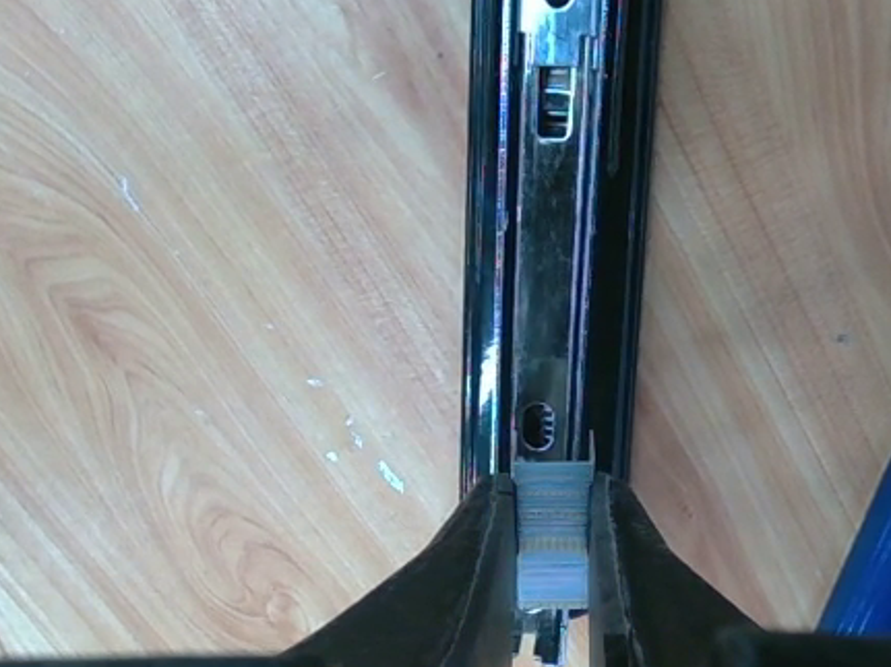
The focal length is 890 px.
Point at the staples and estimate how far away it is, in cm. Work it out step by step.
Position in the image: (552, 523)
Edges: (552, 461), (552, 612)
Span in pixels = 612 − 461 = 151 px
Real span ≈ 2.6 cm
Distance from the camera = focal length × real span / span in pixels = 890 × 2.6 / 151 = 15.3 cm
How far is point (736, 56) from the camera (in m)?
0.16
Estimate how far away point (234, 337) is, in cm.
18.8
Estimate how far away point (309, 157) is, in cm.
17.0
